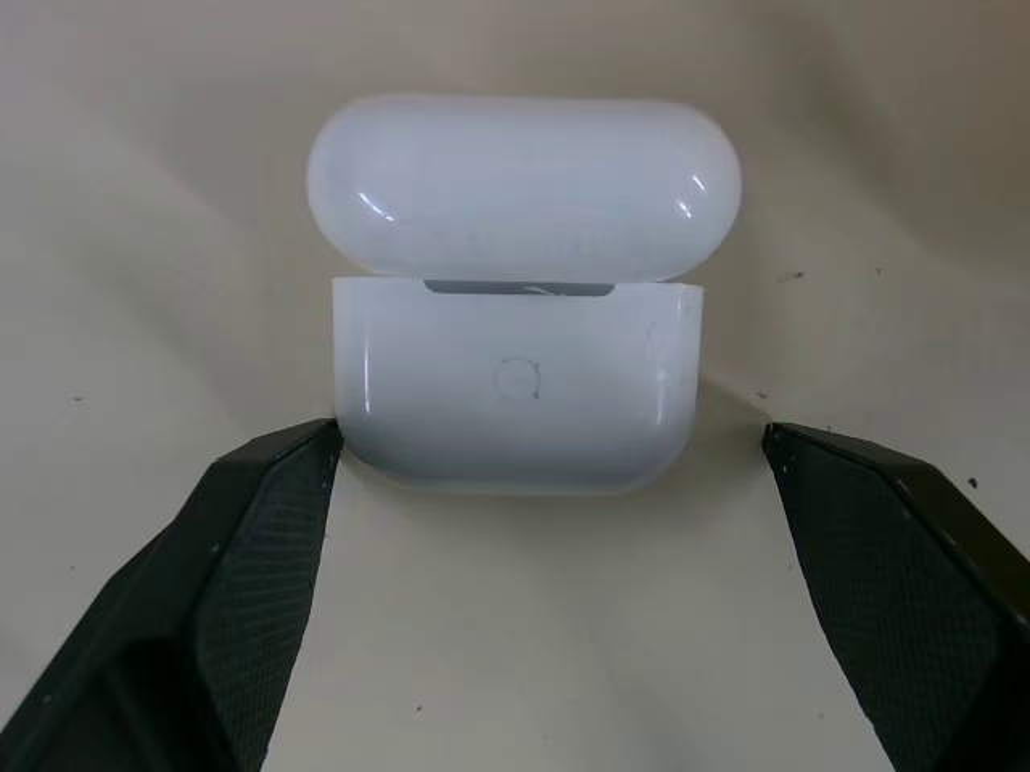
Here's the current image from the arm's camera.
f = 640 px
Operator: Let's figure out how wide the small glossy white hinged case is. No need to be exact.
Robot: Best guess: 2 inches.
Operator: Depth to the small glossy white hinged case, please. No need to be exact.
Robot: The depth is 3 inches.
